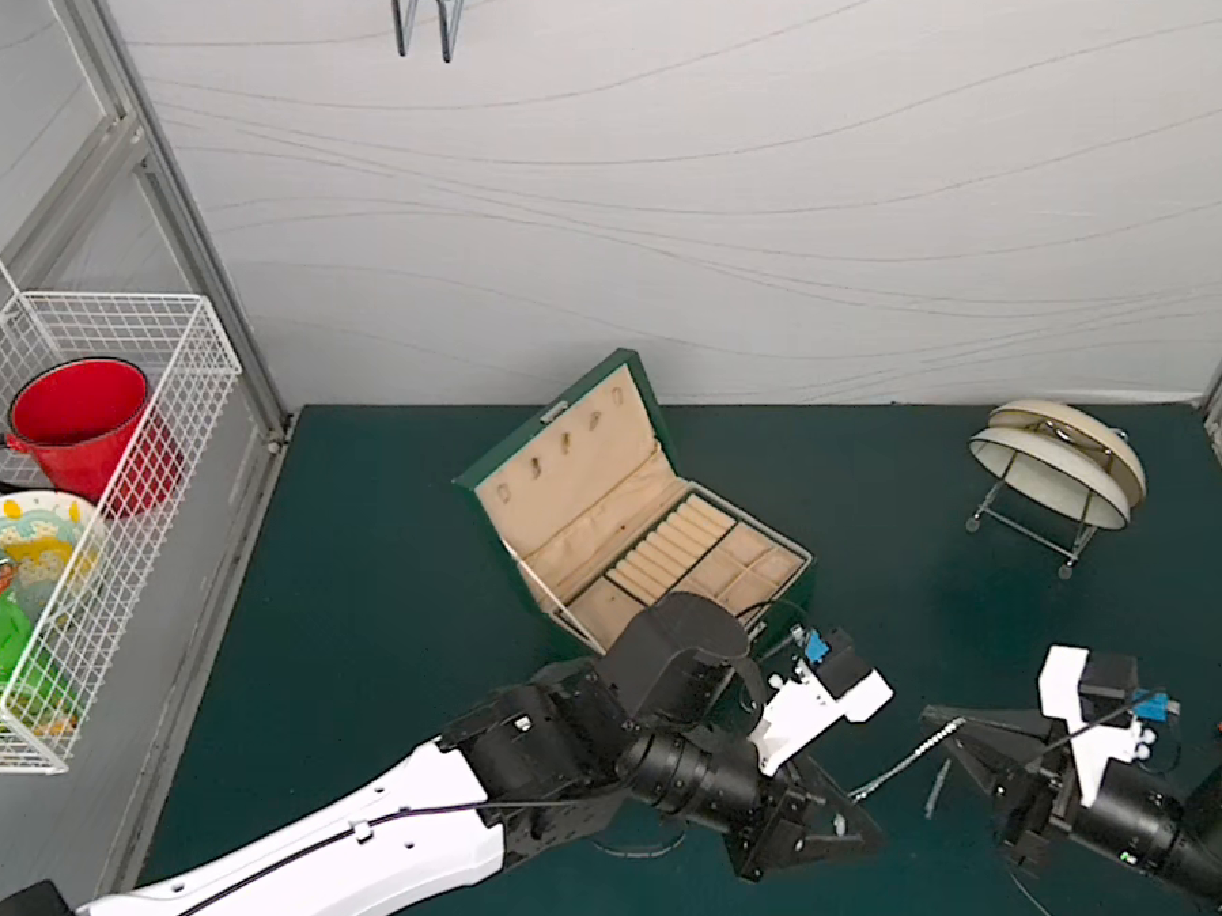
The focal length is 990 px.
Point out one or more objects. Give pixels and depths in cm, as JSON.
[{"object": "round mirror on wire stand", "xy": [1065, 476], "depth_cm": 94.2}]
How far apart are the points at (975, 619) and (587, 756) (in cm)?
67.4
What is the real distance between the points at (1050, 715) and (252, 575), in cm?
86.4
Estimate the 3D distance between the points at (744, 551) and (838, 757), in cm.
43.5
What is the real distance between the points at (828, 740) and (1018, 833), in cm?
13.4
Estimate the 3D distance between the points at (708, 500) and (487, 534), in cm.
25.7
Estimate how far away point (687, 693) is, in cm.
54.4
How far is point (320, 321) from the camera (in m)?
1.163
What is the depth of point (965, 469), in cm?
109.1
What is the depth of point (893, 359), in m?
1.225
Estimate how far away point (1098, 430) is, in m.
0.974
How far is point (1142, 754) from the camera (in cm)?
57.0
